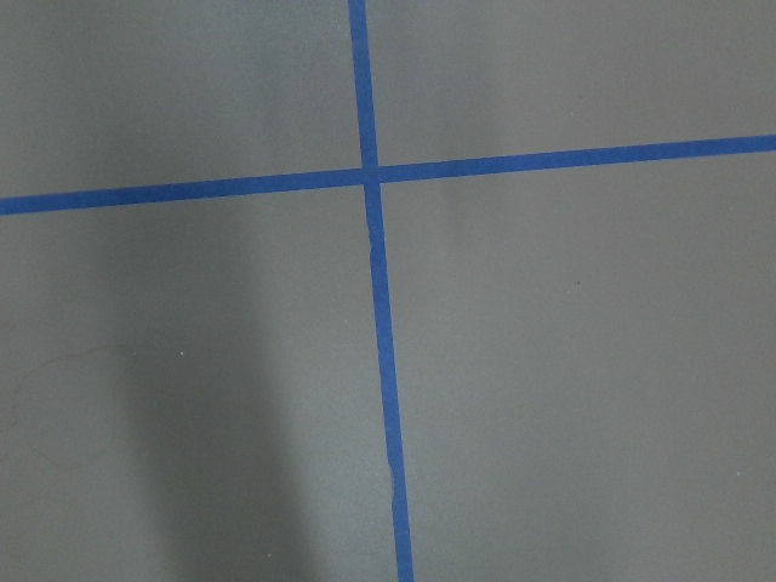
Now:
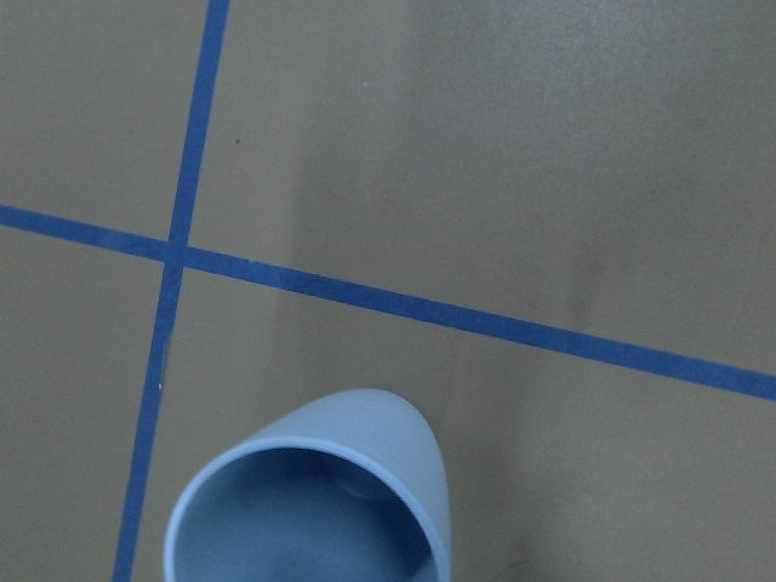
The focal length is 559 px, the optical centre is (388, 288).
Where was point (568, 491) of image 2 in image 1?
[45, 308]
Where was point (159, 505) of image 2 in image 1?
out of view
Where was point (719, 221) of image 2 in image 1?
[62, 111]
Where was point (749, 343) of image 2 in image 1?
[109, 178]
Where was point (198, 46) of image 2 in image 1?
out of view
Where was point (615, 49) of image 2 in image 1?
out of view
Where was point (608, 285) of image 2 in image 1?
[15, 170]
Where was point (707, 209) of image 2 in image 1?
[52, 106]
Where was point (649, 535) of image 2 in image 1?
[104, 317]
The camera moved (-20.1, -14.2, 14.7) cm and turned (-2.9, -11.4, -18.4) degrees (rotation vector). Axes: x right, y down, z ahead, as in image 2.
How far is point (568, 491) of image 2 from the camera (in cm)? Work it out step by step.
Match in image 1: (45, 308)
Lens distortion: small
Corrected for the turn = (45, 308) rotated by (2.9, 11.4, 18.4) degrees = (195, 197)
Disparity in x = 195 - 568 = -373 px
Pixels from centre = 195 - 388 = -193 px
Depth = (focal length × move right - pixels from centre × move ahead) / disparity = (559 × (-20.1) - (-193) × 14.7) / (-373) = (-11235.9 - (-2837.1)) / (-373) = -8398.8 / (-373) = 22.5 cm
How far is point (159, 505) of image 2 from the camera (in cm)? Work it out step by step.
Match in image 1: out of view, so can't triangulate
Depth ≈ 25.6 cm
